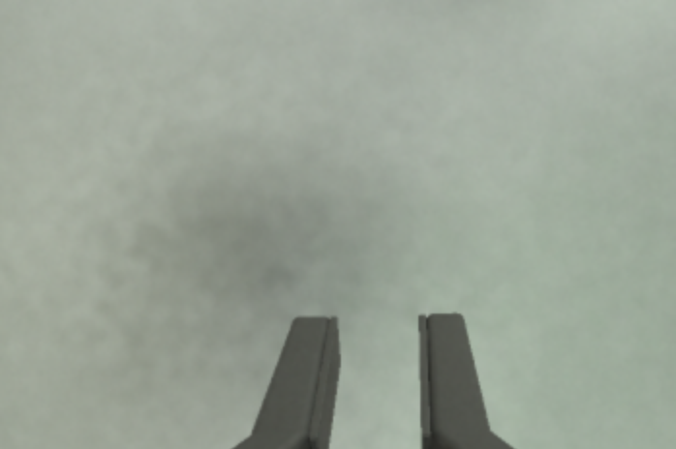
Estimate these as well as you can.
- Is the gripper's aim off point x=130, y=403 by no more than 4.5 cm?
- no
- From the jaws, how far left or right is point x=421, y=175?
- right by 0.9 cm
- How far is point x=14, y=389 displaced vertically from the end effector's aim, in the end effector frame?
- down by 3.6 cm
- In which lateral direction, left or right, does point x=14, y=389 sit relative to the gripper?
- left
- fingertips to point x=421, y=175, forward component along the approach axis only?
- ~6.5 cm
